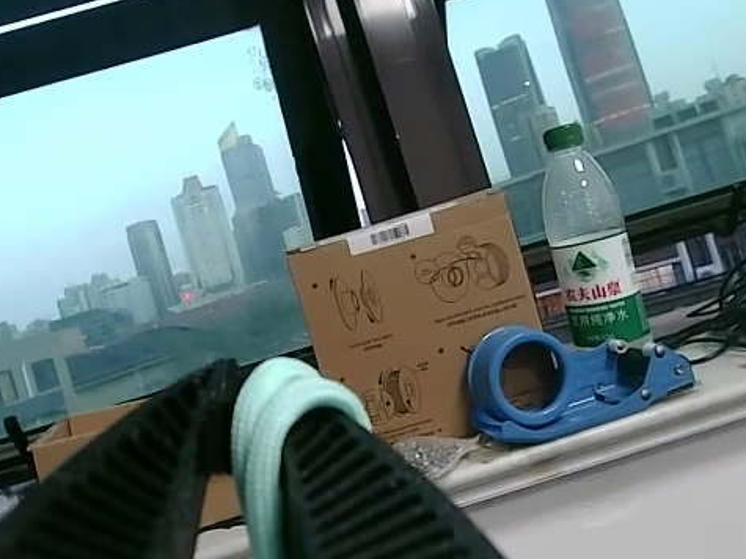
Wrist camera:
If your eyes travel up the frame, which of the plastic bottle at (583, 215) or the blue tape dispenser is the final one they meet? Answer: The plastic bottle.
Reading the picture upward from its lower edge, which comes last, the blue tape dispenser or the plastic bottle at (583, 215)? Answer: The plastic bottle.
